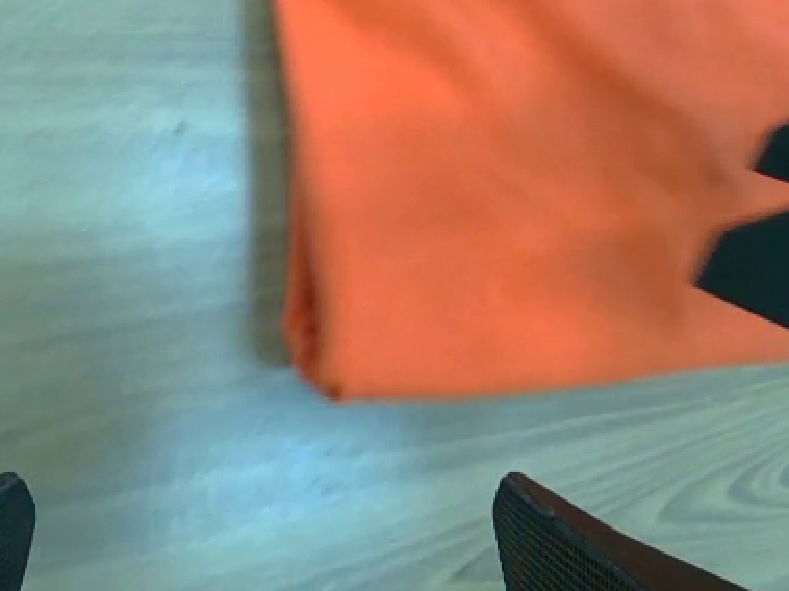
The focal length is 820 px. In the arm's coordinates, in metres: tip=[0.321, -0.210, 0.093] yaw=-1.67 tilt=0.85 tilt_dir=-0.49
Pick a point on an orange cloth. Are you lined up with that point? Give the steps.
Orange cloth: at (540, 73)
Going straight down, the gripper lands at: (154, 432)
Error right in the image ~ 0.102 m
Error up in the image ~ 0.097 m
Image right, in the arm's axes = (cos(yaw), sin(yaw)) = (cos(-1.67), sin(-1.67)) = (-0.099, -0.995)
Image up, in the arm's axes = (-sin(yaw), cos(yaw)) = (0.995, -0.099)
Move = error right * image right + error up * image up = 0.102 * (-0.099, -0.995) + 0.097 * (0.995, -0.099) = (0.086, -0.111) m
New position = tip + move = (0.321, -0.210) + (0.086, -0.111) = (0.407, -0.321) m
Distance to move = sqrt(0.086**2 + (-0.111)**2) = 0.140 m
Lined up (within 0.02 m)? 0.140 >= 0.02, so no
